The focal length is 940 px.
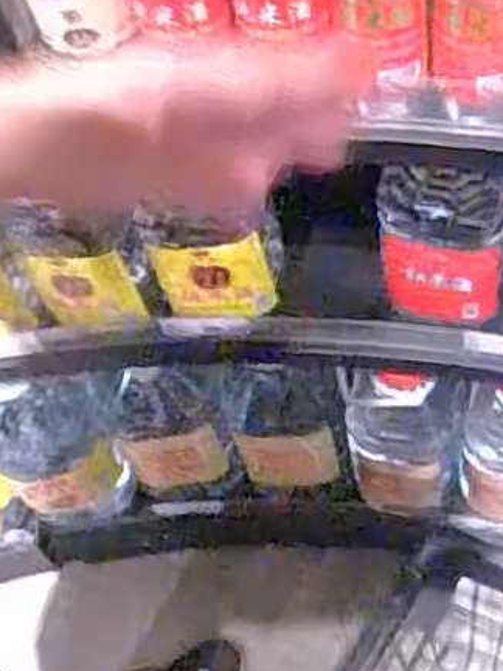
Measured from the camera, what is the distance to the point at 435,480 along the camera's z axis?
1.098m

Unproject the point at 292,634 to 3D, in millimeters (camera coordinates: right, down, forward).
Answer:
(58, 400, 1271)

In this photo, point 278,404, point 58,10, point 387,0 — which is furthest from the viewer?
point 278,404

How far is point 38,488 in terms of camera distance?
46.41 inches

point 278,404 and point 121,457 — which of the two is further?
point 121,457

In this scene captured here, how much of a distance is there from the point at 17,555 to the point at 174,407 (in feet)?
1.231

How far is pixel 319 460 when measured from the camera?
3.725 ft

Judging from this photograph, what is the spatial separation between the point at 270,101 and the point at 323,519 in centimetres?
69.1

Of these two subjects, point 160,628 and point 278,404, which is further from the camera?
point 160,628

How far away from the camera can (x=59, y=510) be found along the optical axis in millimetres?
1214

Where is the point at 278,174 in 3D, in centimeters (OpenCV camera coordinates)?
(2.4, -13.3, 77.6)

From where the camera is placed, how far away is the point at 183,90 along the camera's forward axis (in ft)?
2.331

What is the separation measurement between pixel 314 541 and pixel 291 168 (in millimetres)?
657

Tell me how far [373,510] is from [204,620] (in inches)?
11.36

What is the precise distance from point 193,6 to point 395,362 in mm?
450

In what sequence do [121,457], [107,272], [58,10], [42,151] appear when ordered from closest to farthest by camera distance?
1. [58,10]
2. [42,151]
3. [107,272]
4. [121,457]

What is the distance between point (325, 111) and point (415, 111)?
0.068m

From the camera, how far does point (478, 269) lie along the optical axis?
2.725 ft

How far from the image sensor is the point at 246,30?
65.9 cm

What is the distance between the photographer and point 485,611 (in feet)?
3.926

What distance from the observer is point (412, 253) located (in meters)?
0.841

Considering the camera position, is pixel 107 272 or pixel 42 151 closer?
pixel 42 151

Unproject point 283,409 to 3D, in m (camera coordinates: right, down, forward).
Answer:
(0.038, 0.083, 1.066)
